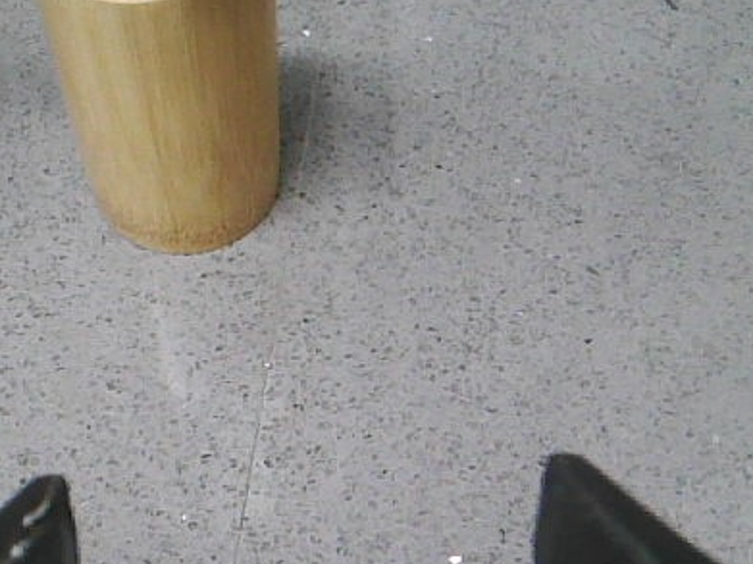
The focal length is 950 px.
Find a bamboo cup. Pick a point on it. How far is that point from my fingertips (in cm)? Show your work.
Where the fingertips would meet: pixel (324, 538), depth ≈ 11.7 cm
Bamboo cup: pixel (166, 64), depth ≈ 29.8 cm
Forward = object depth - fingertip depth = 29.8 - 11.7 = 18.1 cm
Right of the fingertips ≈ -4.5 cm
Down from the fingertips ≈ -9.9 cm
Total distance = √(forward² + right² + down²) = √(18.1² + (-4.5)² + (-9.9)²) = 21.1 cm
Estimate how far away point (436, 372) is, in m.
0.354
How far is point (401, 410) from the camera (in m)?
0.345
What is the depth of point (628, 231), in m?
0.391
